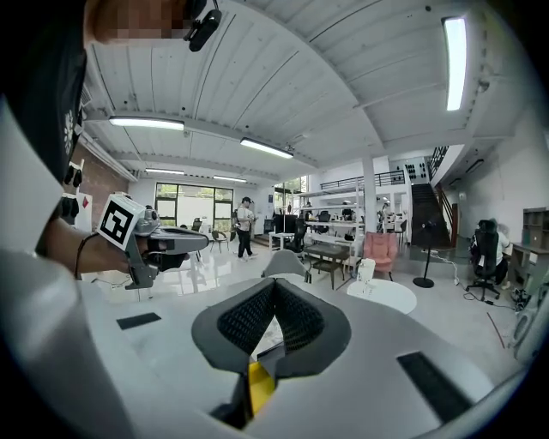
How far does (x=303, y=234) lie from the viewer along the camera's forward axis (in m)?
3.080

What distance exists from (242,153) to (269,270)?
310.2 centimetres

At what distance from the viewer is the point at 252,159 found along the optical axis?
3719 millimetres

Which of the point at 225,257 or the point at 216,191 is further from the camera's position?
the point at 216,191

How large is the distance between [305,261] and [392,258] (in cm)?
205.9

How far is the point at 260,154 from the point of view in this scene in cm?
337.0

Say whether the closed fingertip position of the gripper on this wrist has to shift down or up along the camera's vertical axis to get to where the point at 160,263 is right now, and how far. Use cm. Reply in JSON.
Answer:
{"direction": "down", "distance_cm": 4.1}

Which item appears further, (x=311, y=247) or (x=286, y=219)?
(x=286, y=219)

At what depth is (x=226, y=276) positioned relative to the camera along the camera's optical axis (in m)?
2.412

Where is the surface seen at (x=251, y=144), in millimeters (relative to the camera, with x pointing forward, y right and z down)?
(2201, -435, -1294)

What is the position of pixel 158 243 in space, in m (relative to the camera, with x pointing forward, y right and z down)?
(0.169, -0.193, 0.048)

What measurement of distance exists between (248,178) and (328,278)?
4342 millimetres

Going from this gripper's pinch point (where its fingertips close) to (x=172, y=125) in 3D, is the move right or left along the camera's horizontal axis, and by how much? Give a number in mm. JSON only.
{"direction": "left", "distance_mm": 1494}

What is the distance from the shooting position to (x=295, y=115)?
1.879m

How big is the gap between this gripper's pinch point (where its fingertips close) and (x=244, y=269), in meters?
3.034

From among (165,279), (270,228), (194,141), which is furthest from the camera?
(270,228)

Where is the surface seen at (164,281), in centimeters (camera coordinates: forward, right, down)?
(178.5, -202.5, 122.1)

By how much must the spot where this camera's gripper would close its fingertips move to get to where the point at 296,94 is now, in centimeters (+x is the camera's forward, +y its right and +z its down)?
(133.2, 30.3, -175.3)

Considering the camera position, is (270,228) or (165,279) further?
(270,228)

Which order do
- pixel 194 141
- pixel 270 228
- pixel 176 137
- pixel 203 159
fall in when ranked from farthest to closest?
1. pixel 270 228
2. pixel 203 159
3. pixel 194 141
4. pixel 176 137

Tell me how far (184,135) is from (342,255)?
12.275 ft

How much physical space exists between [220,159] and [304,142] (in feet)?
8.161

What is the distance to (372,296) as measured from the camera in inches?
26.37

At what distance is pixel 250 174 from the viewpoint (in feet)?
14.775

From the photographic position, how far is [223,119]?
1.923 metres

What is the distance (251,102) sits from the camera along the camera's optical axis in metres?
1.596

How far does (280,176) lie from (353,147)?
9.635 ft
